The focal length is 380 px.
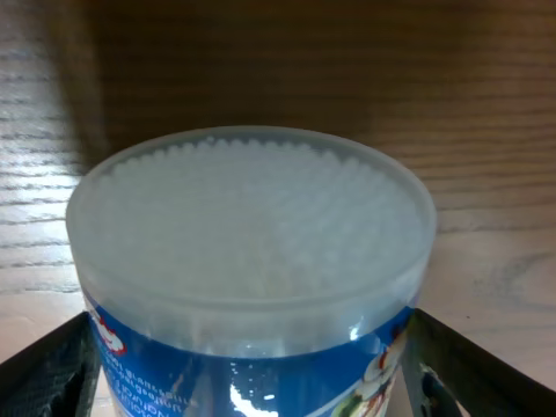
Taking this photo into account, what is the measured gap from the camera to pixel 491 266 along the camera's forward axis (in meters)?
0.19

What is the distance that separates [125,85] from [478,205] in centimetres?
14.7

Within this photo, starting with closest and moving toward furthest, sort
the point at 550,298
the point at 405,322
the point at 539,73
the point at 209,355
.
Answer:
the point at 209,355, the point at 405,322, the point at 539,73, the point at 550,298

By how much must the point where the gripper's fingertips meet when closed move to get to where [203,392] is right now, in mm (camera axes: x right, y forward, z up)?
(-6, -23, -1)

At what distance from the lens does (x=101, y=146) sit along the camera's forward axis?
0.10 meters

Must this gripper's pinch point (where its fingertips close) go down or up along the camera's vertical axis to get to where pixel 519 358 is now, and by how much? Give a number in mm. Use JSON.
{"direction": "down", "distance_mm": 62}

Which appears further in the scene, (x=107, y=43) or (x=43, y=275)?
(x=43, y=275)

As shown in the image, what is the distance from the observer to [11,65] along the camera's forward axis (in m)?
0.09

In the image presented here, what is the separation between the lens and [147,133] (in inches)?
4.19

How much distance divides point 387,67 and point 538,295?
0.572ft

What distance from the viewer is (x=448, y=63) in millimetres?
126

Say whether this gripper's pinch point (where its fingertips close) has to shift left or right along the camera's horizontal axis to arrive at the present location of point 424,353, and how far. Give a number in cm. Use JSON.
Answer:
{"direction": "right", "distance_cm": 4.1}

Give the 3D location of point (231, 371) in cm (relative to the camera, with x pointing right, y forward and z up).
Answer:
(-0.9, 7.0, -3.1)

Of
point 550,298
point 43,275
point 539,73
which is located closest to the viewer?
point 43,275

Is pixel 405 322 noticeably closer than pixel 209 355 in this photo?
No

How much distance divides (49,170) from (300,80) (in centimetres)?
7.8

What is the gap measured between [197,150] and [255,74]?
0.03 m

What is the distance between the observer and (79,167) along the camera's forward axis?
105 millimetres

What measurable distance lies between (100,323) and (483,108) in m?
0.14

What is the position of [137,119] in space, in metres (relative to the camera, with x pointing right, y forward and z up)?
(-0.040, 0.104, 0.025)

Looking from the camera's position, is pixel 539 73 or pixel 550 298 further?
pixel 550 298

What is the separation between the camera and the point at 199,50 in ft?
0.33

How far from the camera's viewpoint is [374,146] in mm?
134

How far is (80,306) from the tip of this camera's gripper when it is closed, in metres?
0.07

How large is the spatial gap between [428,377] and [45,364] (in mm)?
78

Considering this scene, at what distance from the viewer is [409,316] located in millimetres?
92

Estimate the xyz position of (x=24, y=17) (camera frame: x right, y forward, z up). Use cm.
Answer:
(-6.0, 8.3, 4.5)
